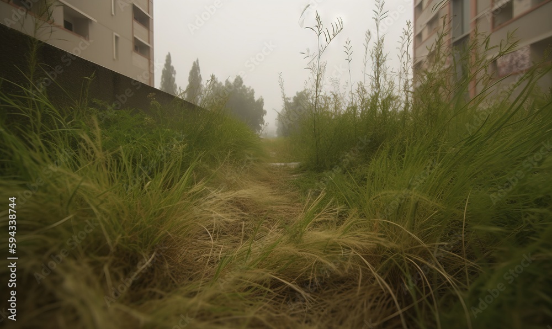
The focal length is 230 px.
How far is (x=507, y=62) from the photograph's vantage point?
325 centimetres

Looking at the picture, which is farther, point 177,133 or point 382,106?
point 382,106

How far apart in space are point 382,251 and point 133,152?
1468 millimetres

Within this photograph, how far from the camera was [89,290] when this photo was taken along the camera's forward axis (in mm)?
470

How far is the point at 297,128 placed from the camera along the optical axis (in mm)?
4516

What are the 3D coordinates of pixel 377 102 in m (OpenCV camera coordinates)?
(1.05, -0.64, 2.35)

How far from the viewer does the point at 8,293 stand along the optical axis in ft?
1.63

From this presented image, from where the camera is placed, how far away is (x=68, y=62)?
1664 mm

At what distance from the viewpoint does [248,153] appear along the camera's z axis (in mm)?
3607

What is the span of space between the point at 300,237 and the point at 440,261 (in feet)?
1.93

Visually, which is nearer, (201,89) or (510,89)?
(510,89)

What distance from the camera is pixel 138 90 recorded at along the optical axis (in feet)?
8.88

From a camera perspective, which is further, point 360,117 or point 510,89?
point 360,117

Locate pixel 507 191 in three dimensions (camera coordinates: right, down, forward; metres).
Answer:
(0.97, 0.11, 0.96)

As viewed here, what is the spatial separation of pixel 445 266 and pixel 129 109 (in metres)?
2.97

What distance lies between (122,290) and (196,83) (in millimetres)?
2805

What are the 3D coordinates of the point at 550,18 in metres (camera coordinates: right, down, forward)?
(7.18, -3.82, 5.93)

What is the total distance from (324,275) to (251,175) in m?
1.98

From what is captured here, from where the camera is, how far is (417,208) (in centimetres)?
104

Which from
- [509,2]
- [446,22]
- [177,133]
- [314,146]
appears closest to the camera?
[446,22]

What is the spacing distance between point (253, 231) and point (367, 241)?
70 cm

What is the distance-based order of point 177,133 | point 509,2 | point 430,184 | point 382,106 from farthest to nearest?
point 509,2 > point 382,106 > point 177,133 > point 430,184

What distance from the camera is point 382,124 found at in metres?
2.29
